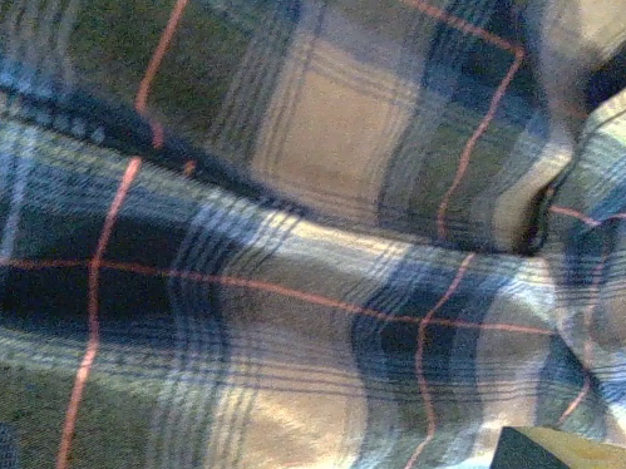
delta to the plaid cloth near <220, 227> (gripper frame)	Left: 0.4 inches, then up: 0.4 inches, then forward: 2.6 inches.
